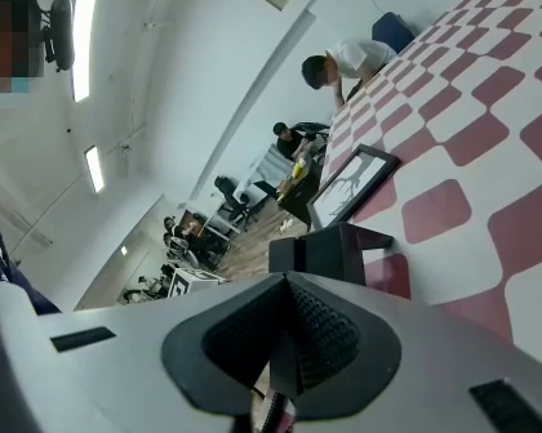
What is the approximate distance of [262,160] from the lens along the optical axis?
2477mm

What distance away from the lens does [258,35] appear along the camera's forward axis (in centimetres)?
169.1

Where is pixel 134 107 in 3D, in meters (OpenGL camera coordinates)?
(-2.432, 1.775, -2.716)

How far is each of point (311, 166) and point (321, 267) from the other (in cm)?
148.3

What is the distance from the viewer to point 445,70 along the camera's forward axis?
0.782 ft

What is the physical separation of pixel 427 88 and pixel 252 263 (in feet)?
8.95

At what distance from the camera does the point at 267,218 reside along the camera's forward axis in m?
3.33

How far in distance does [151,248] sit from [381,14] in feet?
22.57

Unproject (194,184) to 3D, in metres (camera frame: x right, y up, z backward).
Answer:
(-1.780, 0.687, -4.353)

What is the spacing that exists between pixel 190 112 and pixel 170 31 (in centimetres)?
130.3

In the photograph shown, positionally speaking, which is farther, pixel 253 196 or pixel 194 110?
pixel 253 196

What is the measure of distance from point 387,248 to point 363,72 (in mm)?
1400

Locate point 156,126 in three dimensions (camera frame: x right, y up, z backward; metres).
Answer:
(-2.266, 1.648, -3.277)

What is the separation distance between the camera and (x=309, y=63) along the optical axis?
109.6cm

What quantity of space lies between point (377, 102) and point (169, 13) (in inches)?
122.78

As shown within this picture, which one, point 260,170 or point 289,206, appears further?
point 260,170

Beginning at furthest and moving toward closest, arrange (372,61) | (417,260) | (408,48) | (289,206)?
(289,206), (372,61), (408,48), (417,260)

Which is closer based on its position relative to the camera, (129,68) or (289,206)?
(289,206)

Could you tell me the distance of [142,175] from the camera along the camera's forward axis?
4496mm

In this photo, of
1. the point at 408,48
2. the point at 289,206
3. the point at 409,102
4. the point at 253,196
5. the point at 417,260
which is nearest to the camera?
the point at 417,260

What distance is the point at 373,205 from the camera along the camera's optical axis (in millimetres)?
290

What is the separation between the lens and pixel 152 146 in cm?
375.2

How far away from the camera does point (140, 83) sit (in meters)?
2.37
